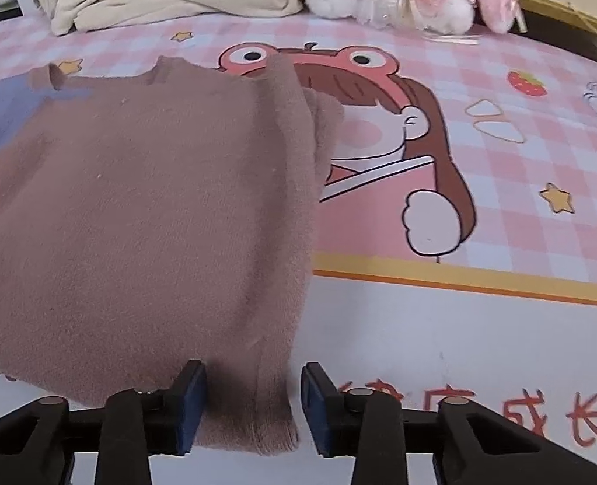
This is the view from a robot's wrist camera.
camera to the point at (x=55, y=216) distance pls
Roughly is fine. 18cm, roughly.
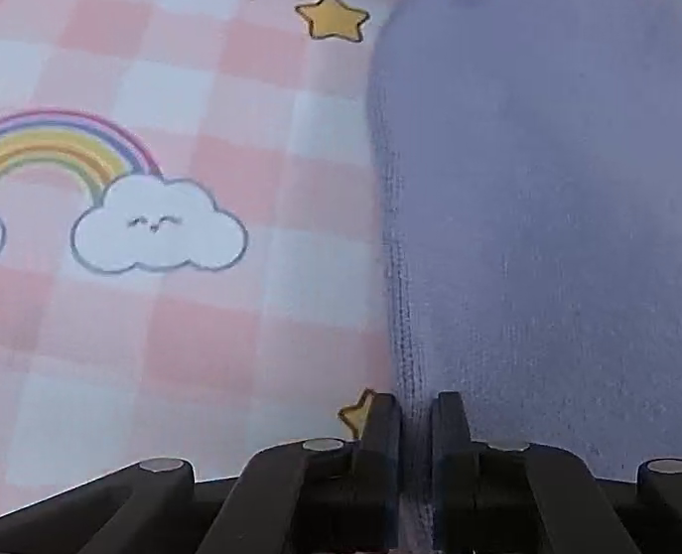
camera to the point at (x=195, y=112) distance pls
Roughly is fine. 21cm, roughly.
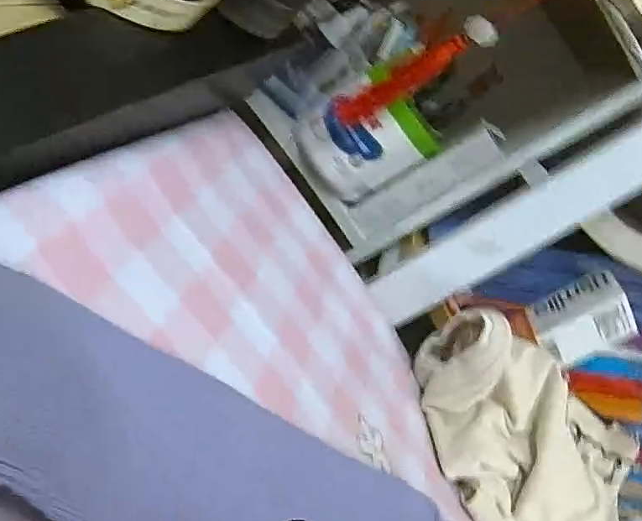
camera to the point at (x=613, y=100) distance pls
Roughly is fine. 48cm, roughly.
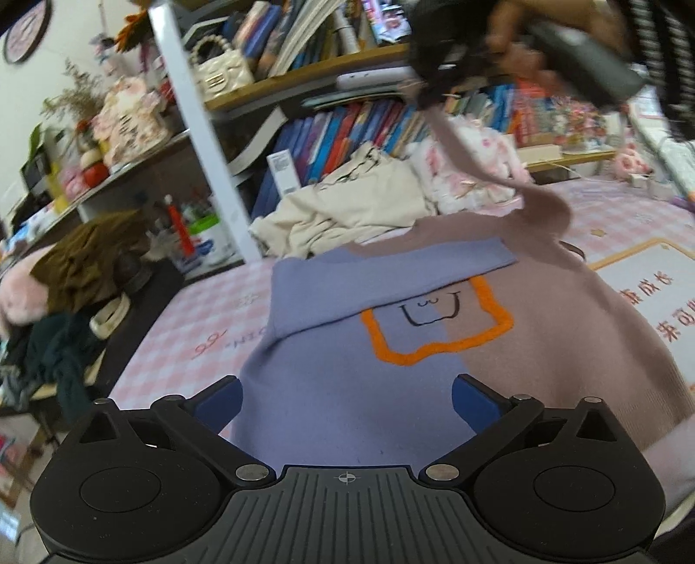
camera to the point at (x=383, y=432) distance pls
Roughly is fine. 22cm, roughly.
